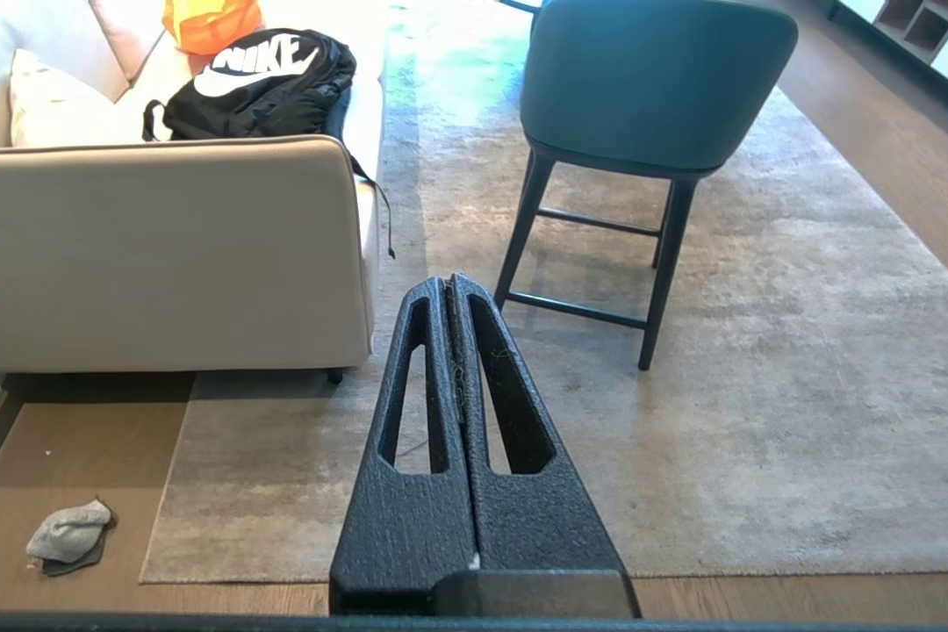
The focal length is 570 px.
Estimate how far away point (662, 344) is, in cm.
136.4
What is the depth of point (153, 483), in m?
1.18
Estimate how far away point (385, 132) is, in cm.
201.3
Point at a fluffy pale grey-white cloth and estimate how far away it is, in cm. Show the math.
Pixel: (68, 534)
Edge pixels: (51, 514), (87, 550)
Size in pixels = sqrt((87 - 51)^2 + (550 - 514)^2) = 51 px
Physical size: about 9.6 cm
Depth = focal length * physical size / size in pixels = 570 * 9.6 / 51 = 107.3 cm
